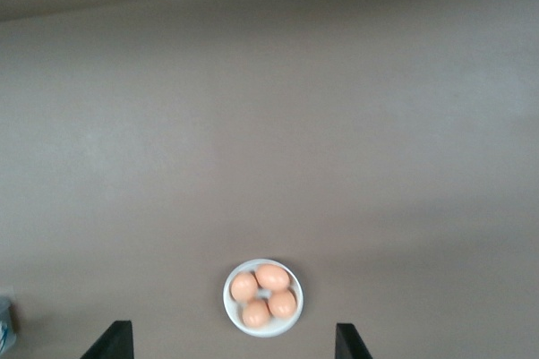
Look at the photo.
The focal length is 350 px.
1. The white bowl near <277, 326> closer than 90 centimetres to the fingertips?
yes
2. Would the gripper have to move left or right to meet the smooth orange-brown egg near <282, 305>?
right
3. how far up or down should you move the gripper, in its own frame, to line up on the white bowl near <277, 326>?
down by 16.8 centimetres
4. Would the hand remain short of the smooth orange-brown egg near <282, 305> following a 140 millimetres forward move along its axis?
yes
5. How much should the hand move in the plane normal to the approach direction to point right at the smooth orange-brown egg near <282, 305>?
right by 4.8 centimetres, down by 13.2 centimetres
